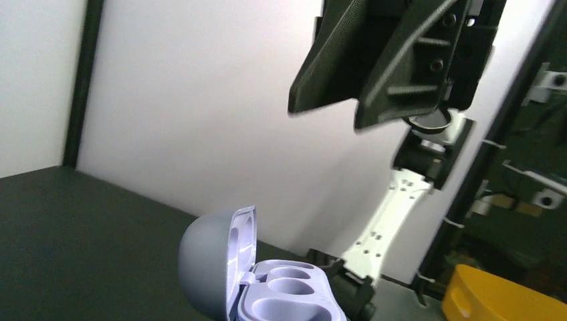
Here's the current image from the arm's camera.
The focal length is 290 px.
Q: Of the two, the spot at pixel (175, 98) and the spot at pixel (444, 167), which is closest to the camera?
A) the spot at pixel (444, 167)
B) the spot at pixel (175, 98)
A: A
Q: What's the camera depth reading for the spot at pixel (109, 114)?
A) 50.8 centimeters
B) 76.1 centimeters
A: B
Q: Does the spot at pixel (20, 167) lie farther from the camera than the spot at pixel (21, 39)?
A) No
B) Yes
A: B
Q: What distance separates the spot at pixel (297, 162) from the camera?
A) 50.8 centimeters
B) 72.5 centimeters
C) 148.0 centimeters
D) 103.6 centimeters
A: B
